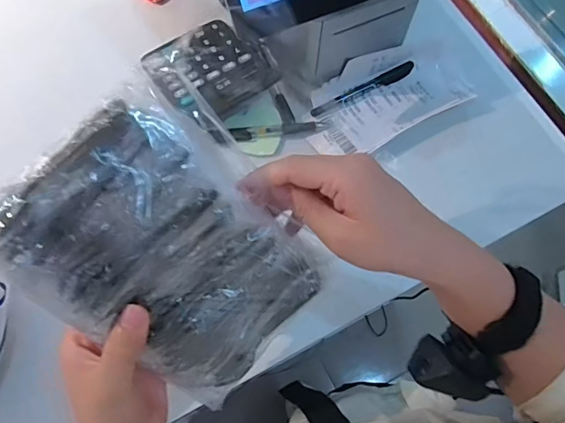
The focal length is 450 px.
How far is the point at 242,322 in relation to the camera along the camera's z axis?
1.009 feet

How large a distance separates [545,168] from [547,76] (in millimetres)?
1140

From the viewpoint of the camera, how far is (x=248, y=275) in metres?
0.298

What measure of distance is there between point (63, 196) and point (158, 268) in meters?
0.066

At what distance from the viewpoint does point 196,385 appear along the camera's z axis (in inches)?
12.07

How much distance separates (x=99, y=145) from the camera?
0.243m

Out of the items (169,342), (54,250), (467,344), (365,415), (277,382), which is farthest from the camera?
(277,382)

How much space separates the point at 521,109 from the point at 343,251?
393 millimetres

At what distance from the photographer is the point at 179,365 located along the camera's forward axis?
29.8 cm

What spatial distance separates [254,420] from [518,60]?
140.5 cm

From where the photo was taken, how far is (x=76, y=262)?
0.808 ft

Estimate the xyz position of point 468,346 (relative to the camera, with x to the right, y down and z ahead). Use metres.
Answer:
(0.132, 0.096, 0.317)

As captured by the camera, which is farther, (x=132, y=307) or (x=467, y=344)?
(x=467, y=344)

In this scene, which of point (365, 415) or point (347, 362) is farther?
point (347, 362)

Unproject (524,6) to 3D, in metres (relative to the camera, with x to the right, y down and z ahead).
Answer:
(0.811, -0.688, 1.494)

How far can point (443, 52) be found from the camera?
0.563 metres

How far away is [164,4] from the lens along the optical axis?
585mm

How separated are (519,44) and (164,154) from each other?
1585 mm

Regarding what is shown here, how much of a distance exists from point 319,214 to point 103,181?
0.130 metres

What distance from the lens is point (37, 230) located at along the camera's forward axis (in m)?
0.238

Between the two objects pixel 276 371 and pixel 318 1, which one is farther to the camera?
pixel 276 371

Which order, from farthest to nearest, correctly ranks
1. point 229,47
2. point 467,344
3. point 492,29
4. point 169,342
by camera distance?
point 492,29 > point 229,47 > point 467,344 > point 169,342

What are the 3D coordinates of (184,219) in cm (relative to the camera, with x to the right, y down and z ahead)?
(-5.8, 0.5, 26.7)
